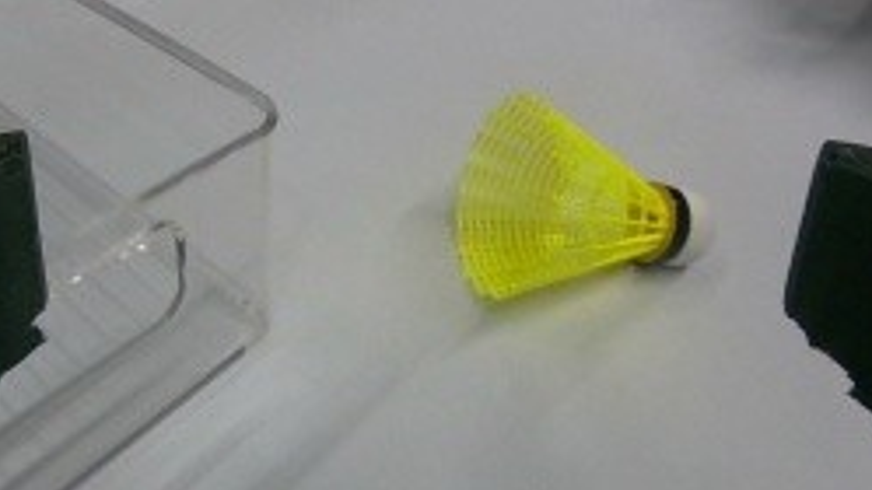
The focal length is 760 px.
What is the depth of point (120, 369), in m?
0.18
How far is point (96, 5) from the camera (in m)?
0.22
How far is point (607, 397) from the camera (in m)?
0.22
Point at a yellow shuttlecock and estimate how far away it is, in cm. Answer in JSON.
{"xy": [618, 211], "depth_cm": 23.7}
